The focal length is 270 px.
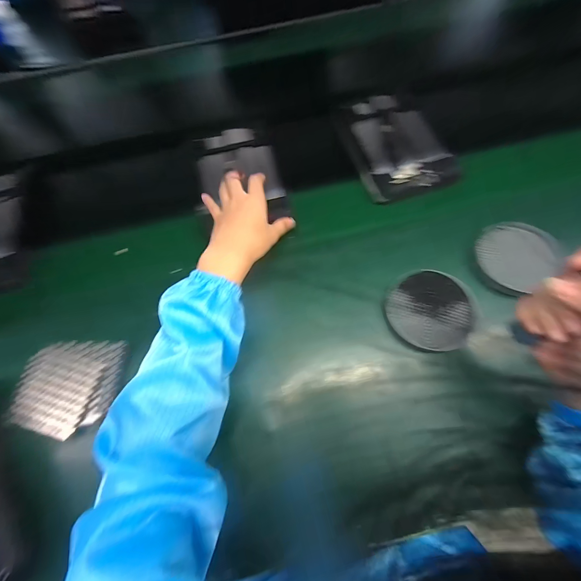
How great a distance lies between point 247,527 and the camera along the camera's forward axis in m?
0.314

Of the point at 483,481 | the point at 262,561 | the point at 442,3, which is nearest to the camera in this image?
the point at 262,561

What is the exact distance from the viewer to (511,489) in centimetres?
33.2

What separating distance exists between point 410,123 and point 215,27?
2.228ft

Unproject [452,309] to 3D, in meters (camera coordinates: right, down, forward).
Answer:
(0.223, 0.025, 0.369)

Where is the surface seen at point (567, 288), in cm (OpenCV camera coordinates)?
(22.5, -0.1, 21.7)

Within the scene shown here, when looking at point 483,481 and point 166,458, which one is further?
point 483,481

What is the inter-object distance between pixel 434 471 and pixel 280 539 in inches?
8.76

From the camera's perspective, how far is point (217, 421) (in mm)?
280

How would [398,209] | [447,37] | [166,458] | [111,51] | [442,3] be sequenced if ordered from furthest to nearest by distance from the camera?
[447,37] → [442,3] → [111,51] → [398,209] → [166,458]

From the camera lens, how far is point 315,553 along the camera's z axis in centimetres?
32.7

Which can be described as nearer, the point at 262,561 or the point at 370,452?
the point at 262,561

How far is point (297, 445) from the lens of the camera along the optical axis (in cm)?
37.8

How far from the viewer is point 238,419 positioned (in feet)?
1.159

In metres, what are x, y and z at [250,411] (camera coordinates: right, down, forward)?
(-0.055, 0.165, 0.364)

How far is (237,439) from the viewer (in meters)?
0.346

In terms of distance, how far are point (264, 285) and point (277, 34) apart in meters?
0.832

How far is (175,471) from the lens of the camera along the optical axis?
0.223 meters

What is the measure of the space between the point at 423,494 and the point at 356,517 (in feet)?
0.317

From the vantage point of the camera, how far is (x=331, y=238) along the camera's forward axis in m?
0.443

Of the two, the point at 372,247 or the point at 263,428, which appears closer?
the point at 263,428

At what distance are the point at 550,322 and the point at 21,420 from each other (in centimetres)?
62.3

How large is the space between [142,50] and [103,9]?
0.128m
